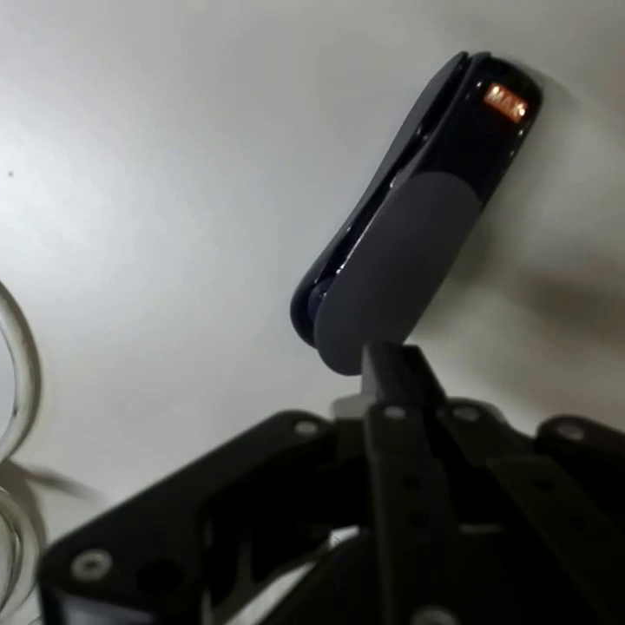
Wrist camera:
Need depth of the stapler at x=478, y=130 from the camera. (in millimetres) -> approximately 221 mm
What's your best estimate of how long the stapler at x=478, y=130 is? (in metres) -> approximately 0.123 m
